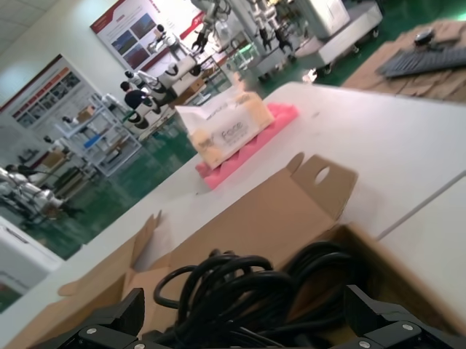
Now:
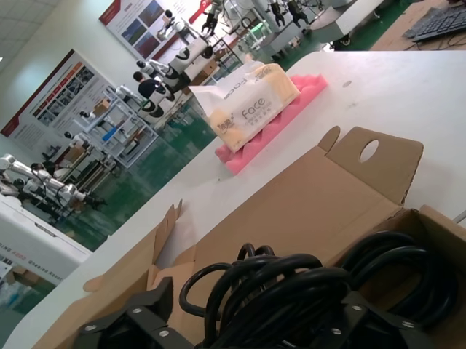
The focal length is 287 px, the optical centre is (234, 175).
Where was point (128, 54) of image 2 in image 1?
[117, 64]
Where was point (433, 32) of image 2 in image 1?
[400, 71]
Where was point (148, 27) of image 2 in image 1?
[139, 39]
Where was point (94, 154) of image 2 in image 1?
[73, 160]
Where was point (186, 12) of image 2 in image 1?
[177, 28]
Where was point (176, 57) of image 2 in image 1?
[165, 72]
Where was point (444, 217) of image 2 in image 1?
[364, 232]
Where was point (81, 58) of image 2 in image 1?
[68, 64]
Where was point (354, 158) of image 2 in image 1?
[311, 181]
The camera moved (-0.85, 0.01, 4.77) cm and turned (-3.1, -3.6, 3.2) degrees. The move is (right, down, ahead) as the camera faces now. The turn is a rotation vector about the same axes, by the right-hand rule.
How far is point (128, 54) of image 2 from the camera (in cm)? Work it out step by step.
Same point in image 1: (117, 64)
Lens distortion: small
Without the rotation = (117, 64) rotated by (3.1, 3.6, -3.2) degrees = (129, 55)
Parallax in x = 129 - 128 = 1 px, too small to triangulate
Depth by eye ≈ 655.2 cm
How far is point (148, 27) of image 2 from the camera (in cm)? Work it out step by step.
Same point in image 1: (139, 39)
Lens distortion: small
Without the rotation = (139, 39) rotated by (3.1, 3.6, -3.2) degrees = (148, 28)
Parallax in y = 28 - 27 = 1 px, too small to triangulate
Depth by eye ≈ 639.4 cm
